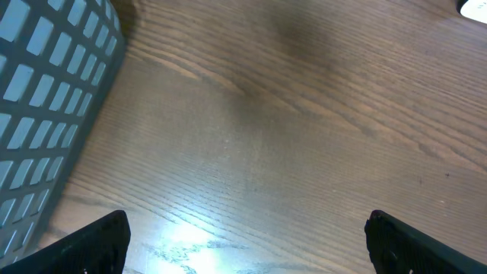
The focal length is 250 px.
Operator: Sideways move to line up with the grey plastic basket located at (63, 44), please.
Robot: 147 millimeters to the left
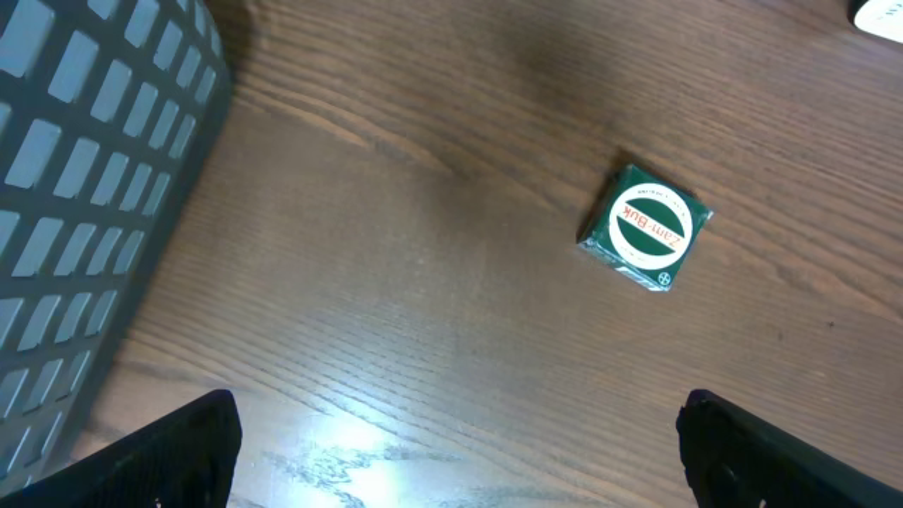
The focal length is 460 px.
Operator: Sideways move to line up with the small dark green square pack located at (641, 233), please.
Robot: 122 millimeters to the right
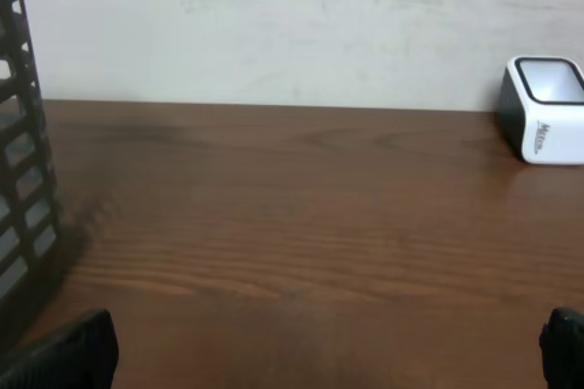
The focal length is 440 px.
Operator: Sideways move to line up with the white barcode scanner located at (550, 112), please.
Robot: 236 millimeters to the right
